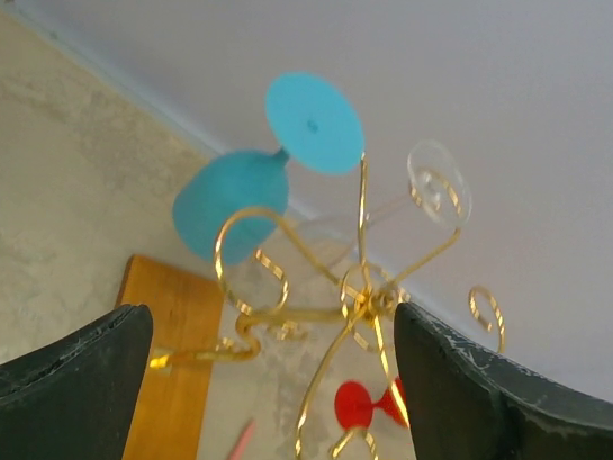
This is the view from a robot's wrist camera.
Prompt: Seen from the camera, which is farther off, the point at (242, 205) or the point at (568, 98)? Reply in plain English.
Response: Comparing the point at (568, 98) and the point at (242, 205), the more distant object is the point at (568, 98).

Prompt: The point at (425, 230) and the point at (561, 91): which is further from the camera? Reply in plain English.
Response: In this photo, of the point at (425, 230) and the point at (561, 91), the more distant one is the point at (425, 230).

Prompt: Depth reading at the point at (388, 191), in centimetres? Reply in plain English.
Response: The camera is separated from the point at (388, 191) by 67.4 centimetres.

Prompt: In this picture, how far from the camera is the point at (43, 203), in centimetres? Reply in plain English.
Response: The camera is separated from the point at (43, 203) by 50.3 centimetres.

Prompt: the depth at the point at (325, 343), in centimetres? Reply in plain English.
Response: The distance between the lens and the point at (325, 343) is 69.5 centimetres.

